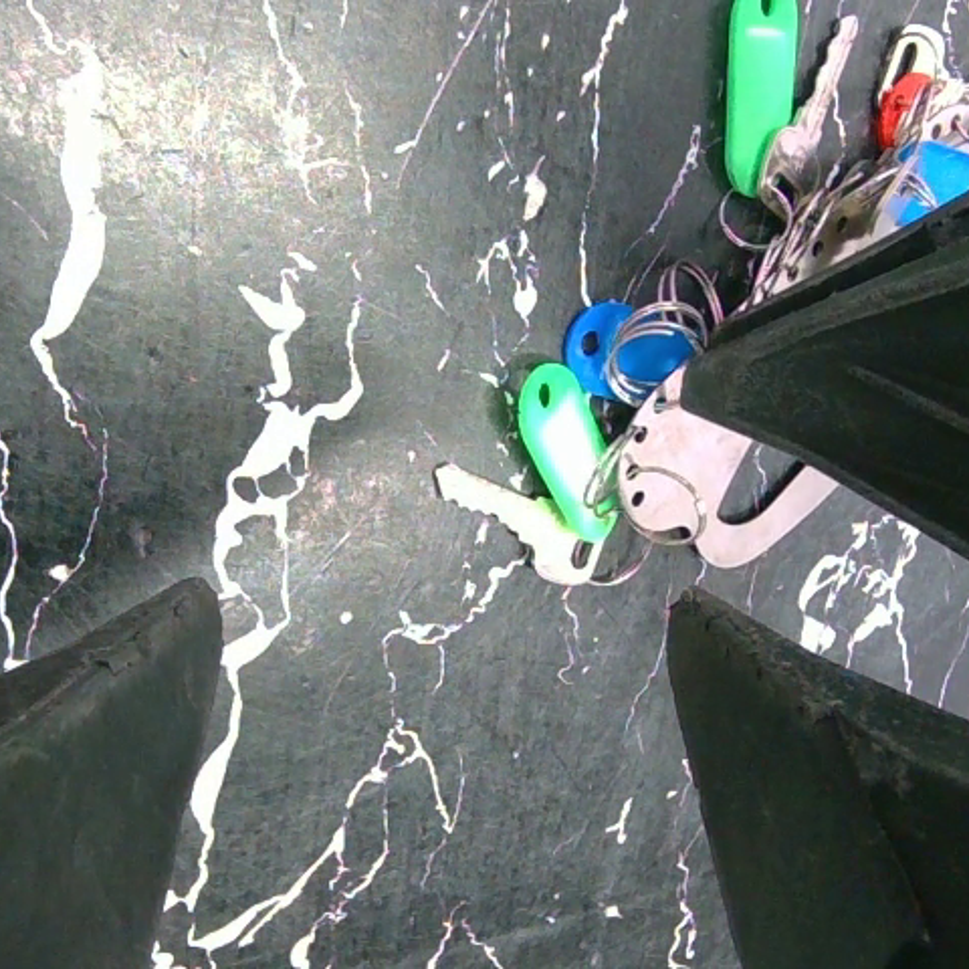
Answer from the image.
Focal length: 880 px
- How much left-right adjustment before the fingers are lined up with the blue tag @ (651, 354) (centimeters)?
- Right: 5.0 cm
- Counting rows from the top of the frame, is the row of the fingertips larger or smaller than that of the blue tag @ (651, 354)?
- Larger
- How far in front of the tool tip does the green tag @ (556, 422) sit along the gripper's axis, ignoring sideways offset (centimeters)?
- Approximately 5.8 cm
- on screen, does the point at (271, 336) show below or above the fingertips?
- Above
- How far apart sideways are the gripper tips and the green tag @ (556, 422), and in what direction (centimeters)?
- Right: 2.6 cm
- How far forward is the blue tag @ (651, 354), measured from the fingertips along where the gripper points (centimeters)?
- Approximately 7.9 cm
